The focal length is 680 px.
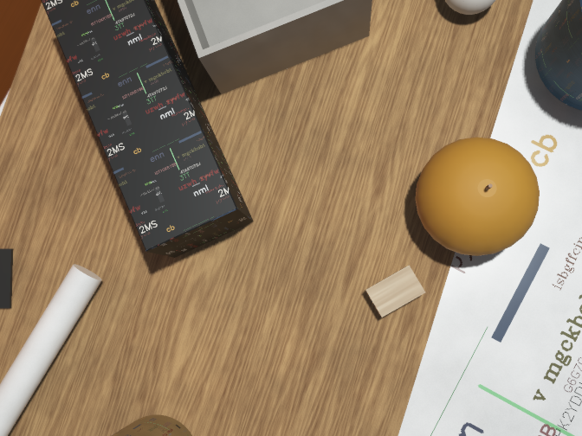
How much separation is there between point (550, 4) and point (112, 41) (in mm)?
329

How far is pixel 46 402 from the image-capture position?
523 mm

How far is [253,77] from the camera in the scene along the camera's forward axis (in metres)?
0.529

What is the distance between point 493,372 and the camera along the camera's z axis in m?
0.500

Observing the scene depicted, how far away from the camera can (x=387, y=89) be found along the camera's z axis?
52.9 centimetres

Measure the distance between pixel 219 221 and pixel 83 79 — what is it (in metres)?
0.137

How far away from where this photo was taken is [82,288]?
507 millimetres

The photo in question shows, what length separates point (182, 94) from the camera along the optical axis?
1.509 ft

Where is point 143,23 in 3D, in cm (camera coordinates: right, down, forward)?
(-10.2, -13.4, 46.8)

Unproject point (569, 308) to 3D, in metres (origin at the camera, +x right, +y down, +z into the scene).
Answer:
(0.201, 0.065, 0.501)

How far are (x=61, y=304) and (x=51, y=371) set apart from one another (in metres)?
0.061

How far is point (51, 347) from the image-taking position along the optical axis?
0.506 metres

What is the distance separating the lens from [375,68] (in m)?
0.532

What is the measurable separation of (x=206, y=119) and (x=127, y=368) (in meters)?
0.201

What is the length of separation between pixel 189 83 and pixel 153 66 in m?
0.056

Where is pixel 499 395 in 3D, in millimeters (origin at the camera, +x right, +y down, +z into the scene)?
(150, 128, 498)

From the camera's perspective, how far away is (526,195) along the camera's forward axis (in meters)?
0.444
